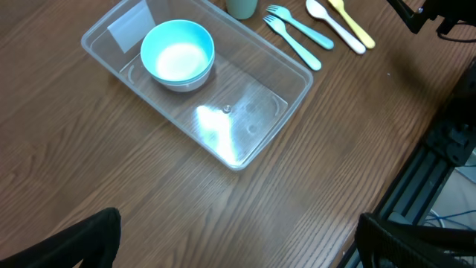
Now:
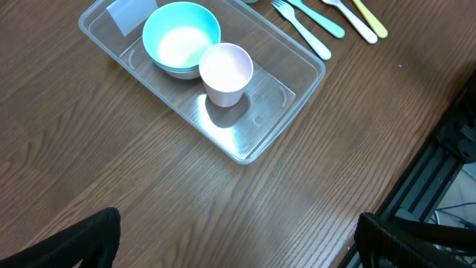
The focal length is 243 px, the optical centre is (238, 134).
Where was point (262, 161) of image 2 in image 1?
[256, 168]
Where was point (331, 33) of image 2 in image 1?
[321, 45]
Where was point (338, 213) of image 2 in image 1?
[332, 218]
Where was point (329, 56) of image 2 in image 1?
[319, 67]
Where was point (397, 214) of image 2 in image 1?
[390, 218]
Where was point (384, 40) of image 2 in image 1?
[371, 50]
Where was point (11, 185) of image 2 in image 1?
[15, 196]
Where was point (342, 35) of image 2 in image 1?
[331, 47]
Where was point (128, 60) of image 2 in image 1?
[127, 75]
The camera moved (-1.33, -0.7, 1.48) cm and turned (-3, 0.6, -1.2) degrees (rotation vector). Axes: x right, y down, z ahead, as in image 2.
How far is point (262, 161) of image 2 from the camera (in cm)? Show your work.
Same point in image 1: (256, 168)
Lens distortion: small
With the camera's turn undone = (256, 168) rotated by (3, -0.6, 1.2) degrees = (253, 155)
Shift in x = 253 - 262 = -9 px, too small to triangulate
Depth ≈ 39.6 cm
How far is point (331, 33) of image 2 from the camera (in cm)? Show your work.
Same point in image 1: (321, 45)
Lens distortion: small
With the camera's turn undone = (321, 45) rotated by (3, -0.6, 1.2) degrees = (322, 32)
Shift in x = 322 - 331 = -9 px, too small to triangulate
Depth ≈ 45.7 cm
